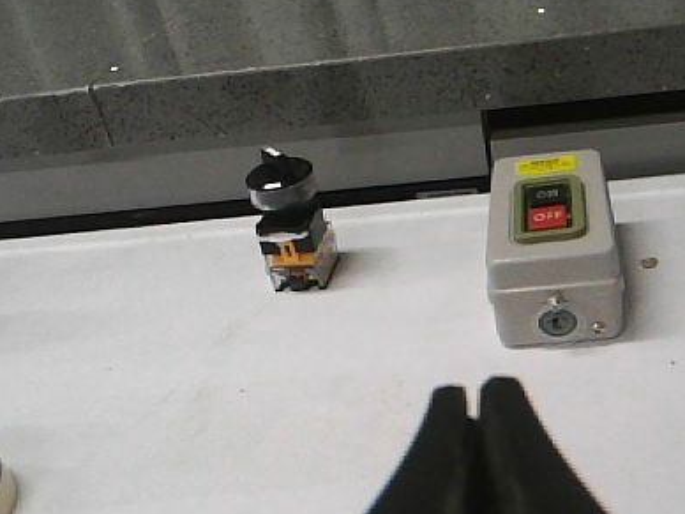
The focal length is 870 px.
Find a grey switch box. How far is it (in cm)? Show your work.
Position in the image: (553, 262)
Endpoints: (486, 255), (614, 242)
Size in pixels = √((614 − 486)² + (255 − 242)²) = 129 px
True size ≈ 5.6 cm
Distance from the camera = focal length × true size / size in pixels = 870 × 5.6 / 129 = 37.8 cm
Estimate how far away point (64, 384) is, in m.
0.423
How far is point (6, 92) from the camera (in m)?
0.518
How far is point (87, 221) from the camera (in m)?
0.565
